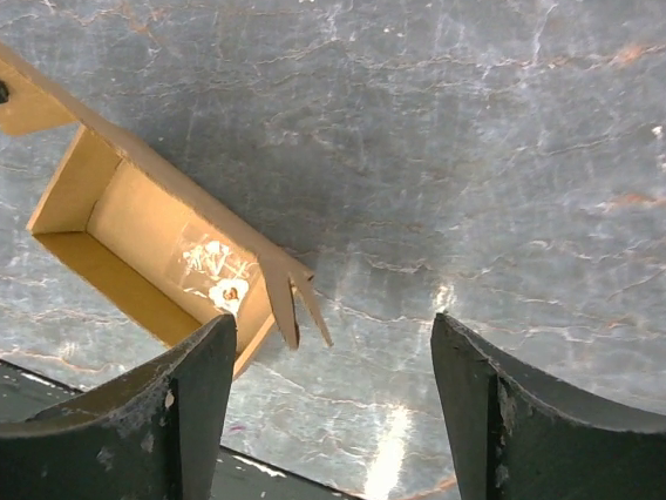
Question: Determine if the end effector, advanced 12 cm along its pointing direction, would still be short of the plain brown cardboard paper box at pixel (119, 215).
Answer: Yes.

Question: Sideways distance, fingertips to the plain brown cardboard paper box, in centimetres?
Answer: Left 17.0 cm.

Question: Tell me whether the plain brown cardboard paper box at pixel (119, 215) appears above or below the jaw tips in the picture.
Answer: Above.

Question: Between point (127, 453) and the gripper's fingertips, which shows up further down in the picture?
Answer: Point (127, 453).

